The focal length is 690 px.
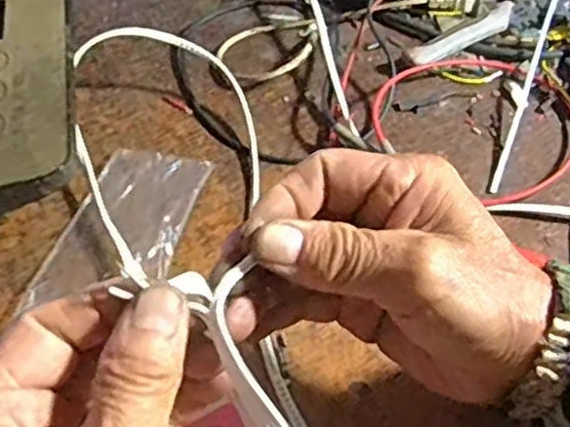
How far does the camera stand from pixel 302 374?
359mm

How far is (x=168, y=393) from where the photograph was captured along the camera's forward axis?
24.6 cm

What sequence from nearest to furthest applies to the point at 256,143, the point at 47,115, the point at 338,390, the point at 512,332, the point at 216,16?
the point at 512,332, the point at 338,390, the point at 47,115, the point at 256,143, the point at 216,16

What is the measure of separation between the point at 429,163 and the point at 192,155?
216mm

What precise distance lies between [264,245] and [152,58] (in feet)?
0.972

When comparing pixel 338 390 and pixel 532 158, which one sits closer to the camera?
pixel 338 390

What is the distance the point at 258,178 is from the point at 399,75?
0.380 ft

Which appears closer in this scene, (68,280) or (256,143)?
(68,280)

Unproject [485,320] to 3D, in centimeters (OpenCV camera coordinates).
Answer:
(7.2, 3.9, 24.5)

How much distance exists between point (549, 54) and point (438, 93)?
0.312 ft

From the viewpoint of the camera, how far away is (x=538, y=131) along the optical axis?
1.456 ft

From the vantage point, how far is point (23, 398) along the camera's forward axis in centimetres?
24.9

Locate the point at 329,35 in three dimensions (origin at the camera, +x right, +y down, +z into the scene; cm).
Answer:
(3.3, -13.1, 50.7)

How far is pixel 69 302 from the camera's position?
0.264 meters

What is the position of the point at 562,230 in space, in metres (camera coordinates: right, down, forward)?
(0.164, 0.012, 0.392)

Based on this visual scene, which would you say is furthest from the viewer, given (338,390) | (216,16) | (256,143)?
(216,16)

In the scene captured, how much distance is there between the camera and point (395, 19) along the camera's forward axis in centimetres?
51.9

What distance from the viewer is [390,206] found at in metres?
0.269

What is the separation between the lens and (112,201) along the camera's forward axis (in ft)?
1.433

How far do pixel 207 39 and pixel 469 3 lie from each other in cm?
20.2

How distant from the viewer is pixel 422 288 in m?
0.246

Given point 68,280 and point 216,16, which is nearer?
point 68,280

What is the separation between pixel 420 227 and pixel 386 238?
17 millimetres
